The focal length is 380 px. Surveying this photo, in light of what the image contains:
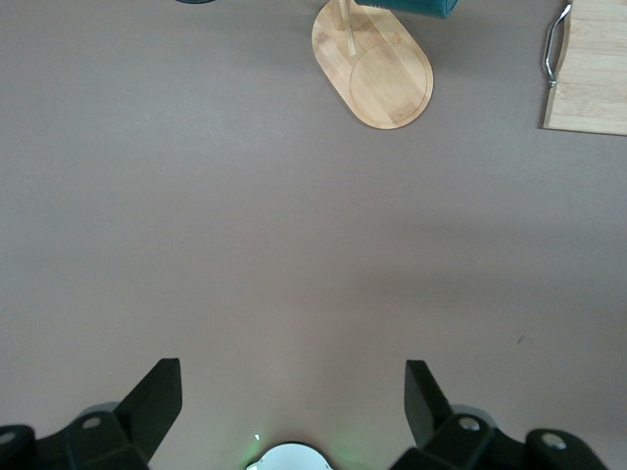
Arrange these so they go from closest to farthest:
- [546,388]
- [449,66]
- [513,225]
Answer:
[449,66] → [513,225] → [546,388]

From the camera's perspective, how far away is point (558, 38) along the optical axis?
1.868 ft

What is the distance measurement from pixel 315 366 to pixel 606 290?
1.705 feet

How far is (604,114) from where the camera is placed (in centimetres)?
57.4

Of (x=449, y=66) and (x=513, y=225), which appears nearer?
(x=449, y=66)

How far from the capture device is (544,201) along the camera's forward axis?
0.62m

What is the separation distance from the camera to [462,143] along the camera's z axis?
60.7 centimetres

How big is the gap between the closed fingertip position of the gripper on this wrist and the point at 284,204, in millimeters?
492

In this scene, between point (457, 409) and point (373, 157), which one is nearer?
point (373, 157)

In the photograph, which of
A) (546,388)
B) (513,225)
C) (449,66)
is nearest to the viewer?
(449,66)

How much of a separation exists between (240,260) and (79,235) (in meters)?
0.29

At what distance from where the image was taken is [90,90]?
618 millimetres

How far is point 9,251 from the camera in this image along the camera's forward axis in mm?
677

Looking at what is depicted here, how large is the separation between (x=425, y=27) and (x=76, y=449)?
65.3cm

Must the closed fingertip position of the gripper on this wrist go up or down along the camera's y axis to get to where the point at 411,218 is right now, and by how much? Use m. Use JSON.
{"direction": "up", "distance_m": 0.096}

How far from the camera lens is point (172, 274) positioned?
2.205 feet

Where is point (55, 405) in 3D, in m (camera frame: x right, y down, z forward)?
(-0.510, 0.325, 0.735)

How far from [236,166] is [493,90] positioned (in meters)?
0.43

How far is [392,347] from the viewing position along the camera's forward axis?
2.227 feet

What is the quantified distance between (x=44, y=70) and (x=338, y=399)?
75.7 centimetres

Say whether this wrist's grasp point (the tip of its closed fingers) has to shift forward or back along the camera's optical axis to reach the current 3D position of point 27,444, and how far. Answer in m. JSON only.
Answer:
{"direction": "back", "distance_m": 0.067}

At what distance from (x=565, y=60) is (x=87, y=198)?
2.618ft

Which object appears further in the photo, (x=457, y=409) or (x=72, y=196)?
(x=457, y=409)

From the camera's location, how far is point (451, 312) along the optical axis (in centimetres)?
66.2

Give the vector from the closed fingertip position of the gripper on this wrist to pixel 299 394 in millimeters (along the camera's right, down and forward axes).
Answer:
(-22, 226, 541)

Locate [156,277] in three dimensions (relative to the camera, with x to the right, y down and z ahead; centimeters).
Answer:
(-28.6, 6.8, 67.4)

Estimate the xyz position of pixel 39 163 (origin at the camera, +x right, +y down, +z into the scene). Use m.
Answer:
(-0.474, -0.131, 0.644)
